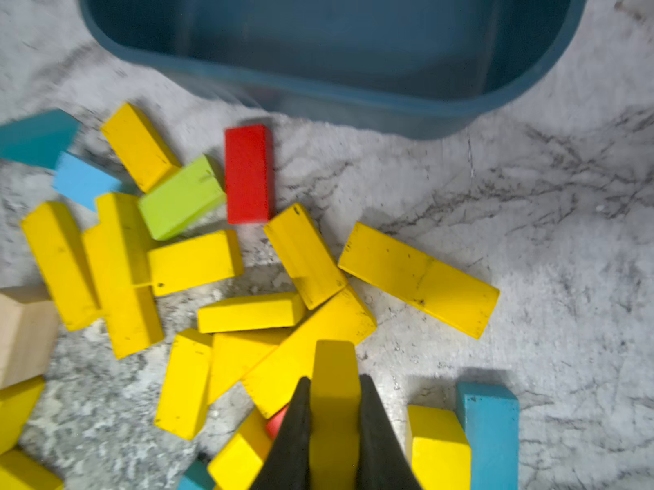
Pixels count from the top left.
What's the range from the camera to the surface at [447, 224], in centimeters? The camera is 17.5 centimeters from the surface at [447, 224].
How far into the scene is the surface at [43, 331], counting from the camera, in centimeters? About 22.0 centimeters.
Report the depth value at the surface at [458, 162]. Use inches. Around 6.8 inches.
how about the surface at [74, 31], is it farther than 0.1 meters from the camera yep
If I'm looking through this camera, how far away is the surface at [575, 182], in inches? Somewhere near 6.3 inches.
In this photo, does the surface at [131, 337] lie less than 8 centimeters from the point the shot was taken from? nope
